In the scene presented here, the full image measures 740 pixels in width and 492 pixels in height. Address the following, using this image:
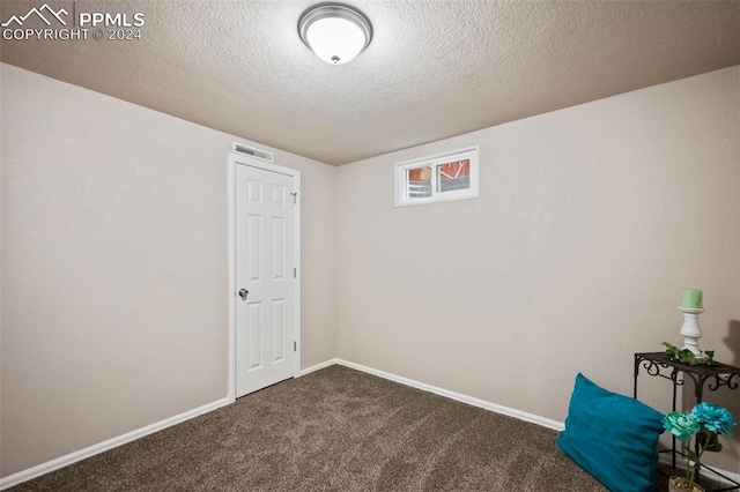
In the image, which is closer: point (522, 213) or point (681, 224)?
point (681, 224)

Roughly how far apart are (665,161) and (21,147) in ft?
13.4

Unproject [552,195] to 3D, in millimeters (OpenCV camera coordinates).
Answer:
(1450, -400, 2498)

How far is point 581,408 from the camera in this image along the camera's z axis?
205 cm

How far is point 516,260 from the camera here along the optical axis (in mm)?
2668

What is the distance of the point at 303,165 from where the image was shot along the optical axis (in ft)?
12.0

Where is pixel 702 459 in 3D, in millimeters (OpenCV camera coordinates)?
(2073, 1330, 1956)

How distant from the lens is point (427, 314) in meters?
3.21

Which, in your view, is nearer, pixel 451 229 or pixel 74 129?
pixel 74 129

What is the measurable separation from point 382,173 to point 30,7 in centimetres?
276

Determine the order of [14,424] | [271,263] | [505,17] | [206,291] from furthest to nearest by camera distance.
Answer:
[271,263] → [206,291] → [14,424] → [505,17]

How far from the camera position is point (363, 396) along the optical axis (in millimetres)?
3006

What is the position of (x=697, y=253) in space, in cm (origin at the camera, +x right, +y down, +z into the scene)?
(206, 5, 197)

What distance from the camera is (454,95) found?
7.33ft

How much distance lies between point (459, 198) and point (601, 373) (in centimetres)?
176

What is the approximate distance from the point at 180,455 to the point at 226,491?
1.81ft

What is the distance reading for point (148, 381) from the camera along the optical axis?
2.41m

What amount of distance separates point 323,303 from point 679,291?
3.20m

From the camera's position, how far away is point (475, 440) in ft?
7.52

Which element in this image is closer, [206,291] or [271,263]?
[206,291]

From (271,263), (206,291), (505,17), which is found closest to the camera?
(505,17)

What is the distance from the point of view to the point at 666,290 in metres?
2.06

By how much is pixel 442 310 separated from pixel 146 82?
9.72 feet
